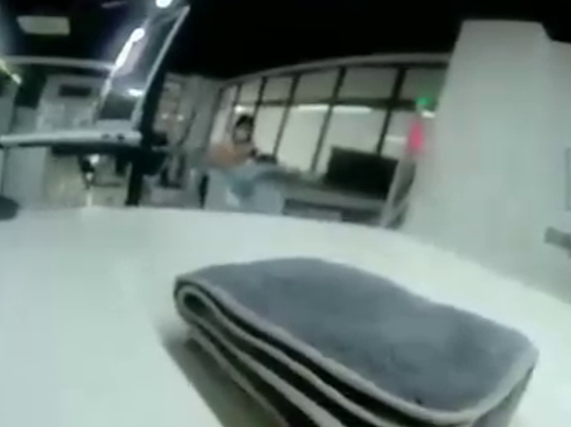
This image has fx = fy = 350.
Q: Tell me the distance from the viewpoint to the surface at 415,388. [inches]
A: 4.3 in
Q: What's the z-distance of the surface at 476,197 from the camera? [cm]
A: 238.1 cm
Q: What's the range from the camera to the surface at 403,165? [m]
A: 2.618 m
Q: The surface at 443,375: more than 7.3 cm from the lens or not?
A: Yes
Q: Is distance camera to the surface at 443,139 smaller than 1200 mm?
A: No
